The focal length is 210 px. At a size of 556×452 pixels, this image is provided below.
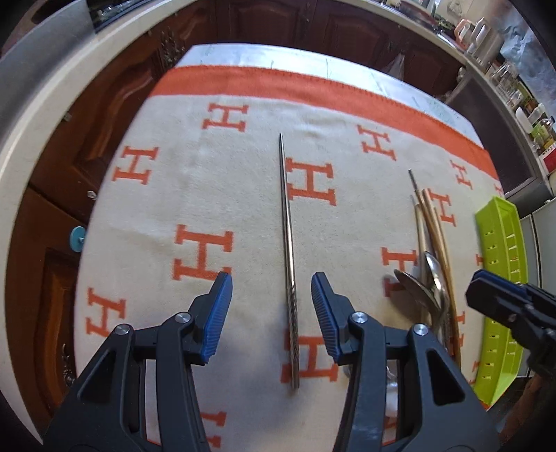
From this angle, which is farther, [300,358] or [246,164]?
[246,164]

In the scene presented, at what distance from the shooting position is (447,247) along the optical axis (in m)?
0.180

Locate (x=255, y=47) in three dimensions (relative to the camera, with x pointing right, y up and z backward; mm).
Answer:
(-29, 300, -288)

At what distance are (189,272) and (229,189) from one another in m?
0.076

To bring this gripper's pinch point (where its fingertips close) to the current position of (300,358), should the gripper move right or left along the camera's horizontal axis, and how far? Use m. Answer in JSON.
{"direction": "right", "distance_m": 0.021}

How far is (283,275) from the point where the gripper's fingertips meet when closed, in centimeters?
2.9

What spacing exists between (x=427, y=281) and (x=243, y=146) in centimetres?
21.8

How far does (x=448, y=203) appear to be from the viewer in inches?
8.04

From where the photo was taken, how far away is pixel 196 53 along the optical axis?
0.271m

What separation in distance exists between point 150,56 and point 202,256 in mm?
409

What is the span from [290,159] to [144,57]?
357 mm

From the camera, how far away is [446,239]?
18.6 cm

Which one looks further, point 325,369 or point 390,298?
point 390,298

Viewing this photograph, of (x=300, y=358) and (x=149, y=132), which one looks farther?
(x=149, y=132)

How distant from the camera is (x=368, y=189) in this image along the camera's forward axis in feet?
0.635

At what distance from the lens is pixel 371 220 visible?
18.2 cm

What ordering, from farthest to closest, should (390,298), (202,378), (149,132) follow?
(149,132) → (390,298) → (202,378)

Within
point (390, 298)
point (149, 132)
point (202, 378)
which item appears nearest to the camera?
point (202, 378)

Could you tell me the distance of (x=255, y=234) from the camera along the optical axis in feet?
0.547

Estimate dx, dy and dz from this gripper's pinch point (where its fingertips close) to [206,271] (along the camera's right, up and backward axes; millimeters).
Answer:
(-50, -5, -22)

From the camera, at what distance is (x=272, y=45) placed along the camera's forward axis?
64.2cm

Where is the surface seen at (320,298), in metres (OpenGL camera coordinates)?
(0.023, -0.039, -0.097)

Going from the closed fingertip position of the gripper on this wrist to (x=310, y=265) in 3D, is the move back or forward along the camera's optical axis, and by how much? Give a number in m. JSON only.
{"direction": "forward", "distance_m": 0.031}

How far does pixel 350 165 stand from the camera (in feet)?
0.661

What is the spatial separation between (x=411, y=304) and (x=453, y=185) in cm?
18.8

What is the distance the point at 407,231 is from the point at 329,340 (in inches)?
6.18

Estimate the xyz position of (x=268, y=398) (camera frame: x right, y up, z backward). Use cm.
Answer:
(-0.3, -13.8, -12.0)
